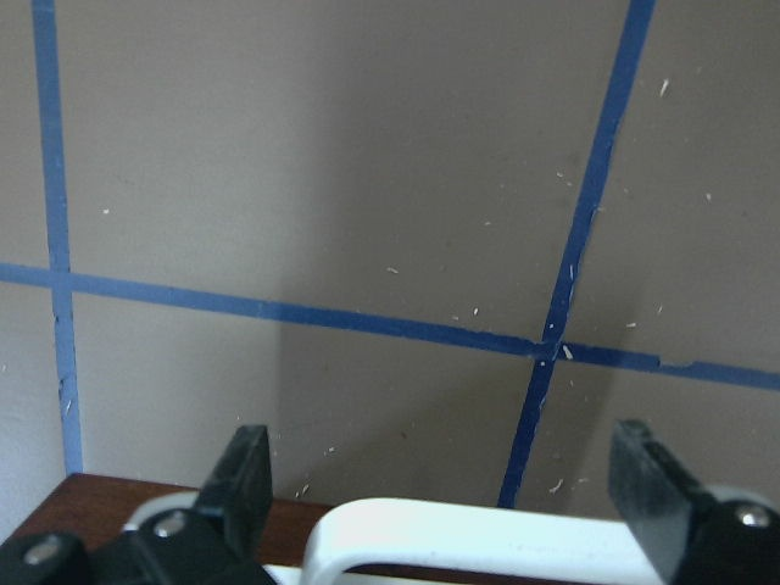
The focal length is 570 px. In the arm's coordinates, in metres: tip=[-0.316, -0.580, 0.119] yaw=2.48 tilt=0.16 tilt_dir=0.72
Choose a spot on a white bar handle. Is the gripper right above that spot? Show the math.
White bar handle: pixel (486, 531)
Going straight down, the gripper lands at: (436, 284)
Error right in the picture ≈ 0.012 m
Error up in the picture ≈ -0.026 m
Picture right, in the arm's axes = (cos(yaw), sin(yaw)) = (cos(2.48), sin(2.48)) = (-0.789, 0.614)
Picture up, in the arm's axes = (-sin(yaw), cos(yaw)) = (-0.614, -0.789)
Move = error right · picture right + error up · picture up = 0.012 · (-0.789, 0.614) + (-0.026) · (-0.614, -0.789) = (0.006, 0.028) m
Goal = tip + move = (-0.316, -0.580) + (0.006, 0.028) = (-0.310, -0.552) m
Distance to move = √(0.006² + 0.028²) = 0.029 m
Lined up (within 0.02 m)? 0.029 ≥ 0.02, so no
